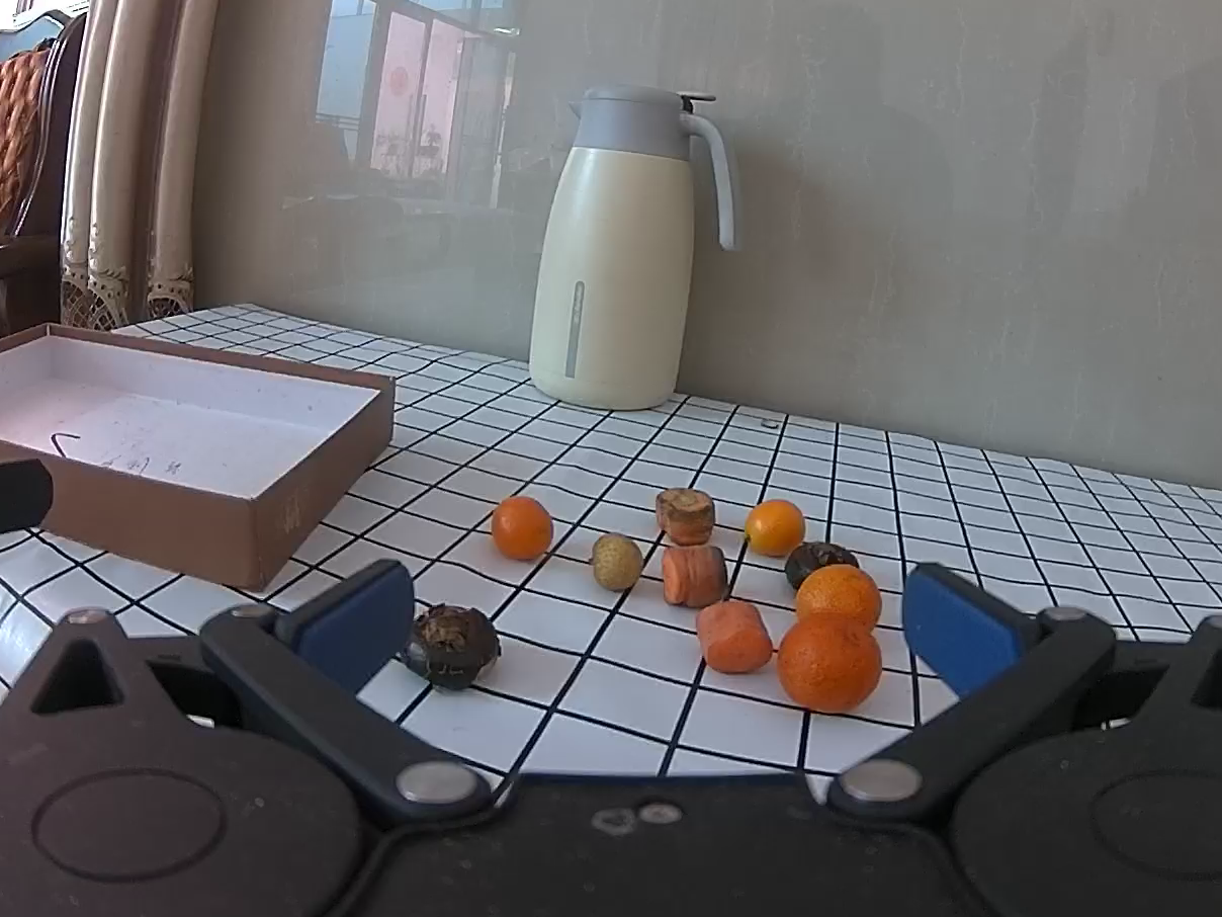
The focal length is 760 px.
Dragging both straight at the camera, does the pale longan-like fruit at (618,562) reach it before the cream thermos jug at (609,268)?
A: yes B: no
A: yes
After turning the image a quarter turn counterclockwise, would the carrot chunk at (731,639) sit above or below the lone mandarin at (523,525)?
A: above B: below
A: above
In pixel coordinates where y counts downward from the top row, which of the cream thermos jug at (609,268) or the pale longan-like fruit at (618,562) has the smaller y value?
A: the cream thermos jug B: the pale longan-like fruit
A: the cream thermos jug
Should the photographer's focus distance for the carrot chunk at (731,639) be set nearer or farther compared with that for the cream thermos jug at (609,268)?
A: farther B: nearer
B: nearer
